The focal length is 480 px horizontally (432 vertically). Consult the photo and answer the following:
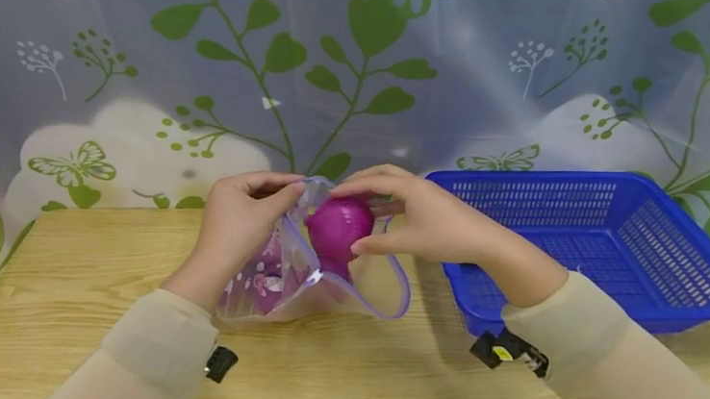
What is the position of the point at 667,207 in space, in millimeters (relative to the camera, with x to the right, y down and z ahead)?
(429, 11, 678)

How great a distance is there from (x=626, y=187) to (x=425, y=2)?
45.6 centimetres

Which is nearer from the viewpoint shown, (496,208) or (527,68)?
(527,68)

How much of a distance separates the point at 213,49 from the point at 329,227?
0.274 m

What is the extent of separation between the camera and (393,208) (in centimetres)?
46.5

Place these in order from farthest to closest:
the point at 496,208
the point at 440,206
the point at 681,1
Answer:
the point at 496,208
the point at 681,1
the point at 440,206

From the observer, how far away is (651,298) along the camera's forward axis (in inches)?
26.63

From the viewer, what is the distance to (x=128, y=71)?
21.77 inches

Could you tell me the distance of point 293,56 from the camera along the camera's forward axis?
0.552 meters

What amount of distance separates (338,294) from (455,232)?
0.508 feet

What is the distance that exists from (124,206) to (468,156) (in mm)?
530

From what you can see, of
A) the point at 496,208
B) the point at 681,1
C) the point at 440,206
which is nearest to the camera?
the point at 440,206

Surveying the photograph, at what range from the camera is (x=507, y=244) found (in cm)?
39.3

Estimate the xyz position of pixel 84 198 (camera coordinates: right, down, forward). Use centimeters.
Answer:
(-41.3, -0.1, 73.9)

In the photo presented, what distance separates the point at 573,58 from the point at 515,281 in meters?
0.378

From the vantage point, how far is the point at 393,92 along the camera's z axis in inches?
22.93

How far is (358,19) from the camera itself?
0.494 metres

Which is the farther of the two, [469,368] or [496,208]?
[496,208]

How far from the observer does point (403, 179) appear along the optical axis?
1.385 ft

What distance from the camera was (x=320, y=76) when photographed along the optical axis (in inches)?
22.45

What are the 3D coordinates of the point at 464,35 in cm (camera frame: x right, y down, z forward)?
(12.9, -21.4, 55.1)

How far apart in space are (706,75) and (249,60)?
22.05 inches
